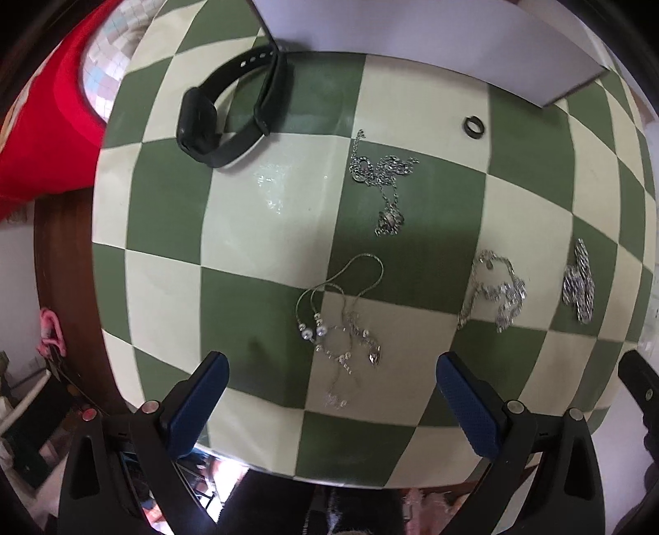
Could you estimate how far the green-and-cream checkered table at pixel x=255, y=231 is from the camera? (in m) about 0.127 m
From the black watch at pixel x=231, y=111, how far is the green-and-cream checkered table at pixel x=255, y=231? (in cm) about 7.6 cm
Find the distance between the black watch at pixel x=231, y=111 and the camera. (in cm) about 11.6 cm
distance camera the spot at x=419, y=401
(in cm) about 13.4 cm
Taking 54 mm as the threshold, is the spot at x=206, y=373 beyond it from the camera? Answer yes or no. yes
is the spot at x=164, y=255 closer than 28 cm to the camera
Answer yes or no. yes
